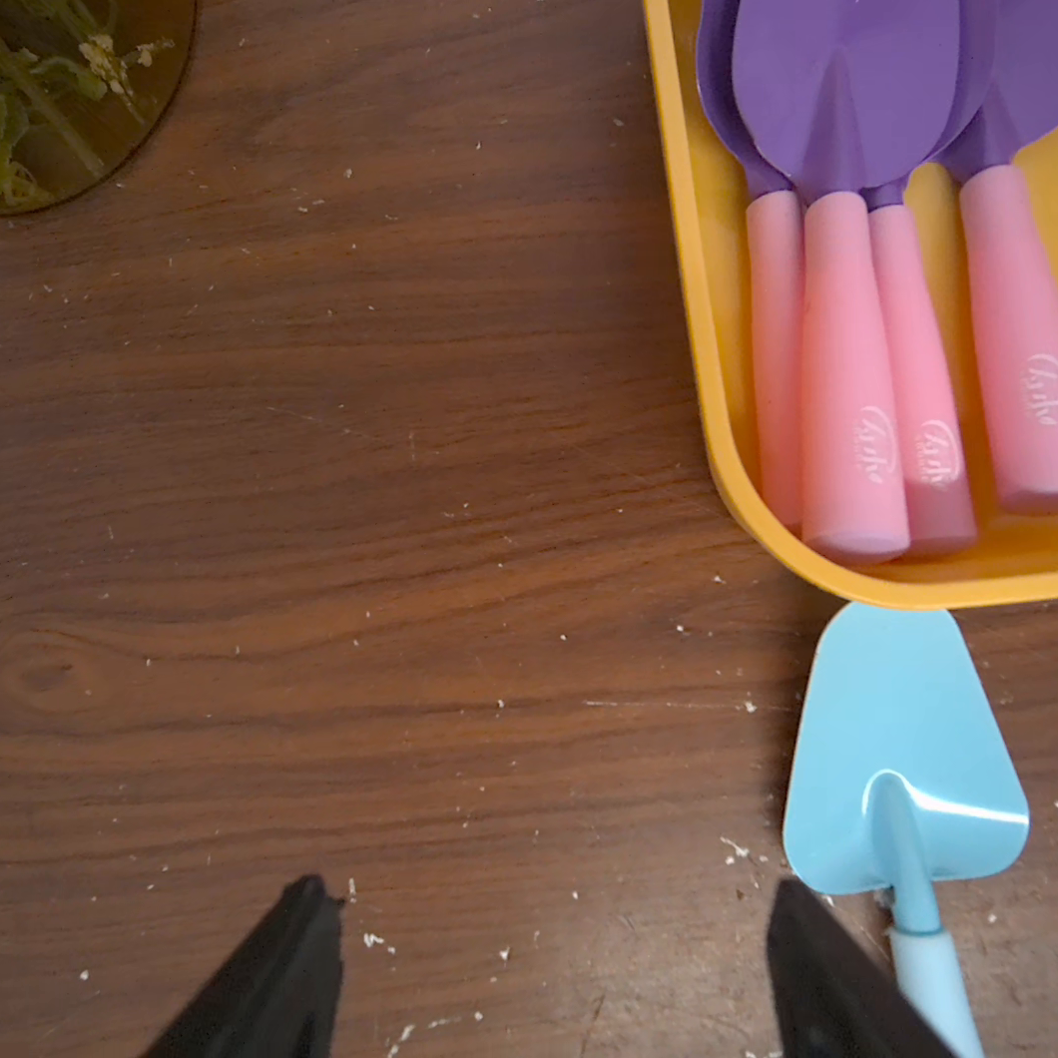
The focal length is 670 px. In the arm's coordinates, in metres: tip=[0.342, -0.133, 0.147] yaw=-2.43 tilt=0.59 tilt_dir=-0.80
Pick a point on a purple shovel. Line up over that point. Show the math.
Purple shovel: pixel (849, 3)
Going straight down, the gripper lands at: (556, 694)
Error right in the picture ≈ 0.090 m
Error up in the picture ≈ 0.195 m
Picture right, in the arm's axes = (cos(yaw), sin(yaw)) = (cos(-2.43), sin(-2.43)) = (-0.757, -0.653)
Picture up, in the arm's axes = (-sin(yaw), cos(yaw)) = (0.653, -0.757)
Move = error right × picture right + error up × picture up = 0.090 × (-0.757, -0.653) + 0.195 × (0.653, -0.757) = (0.059, -0.206) m
Goal = tip + move = (0.342, -0.133) + (0.059, -0.206) = (0.401, -0.339) m
Distance to move = √(0.059² + (-0.206)²) = 0.214 m
Lined up to begin with (within 0.02 m)? 0.214 ≥ 0.02, so no
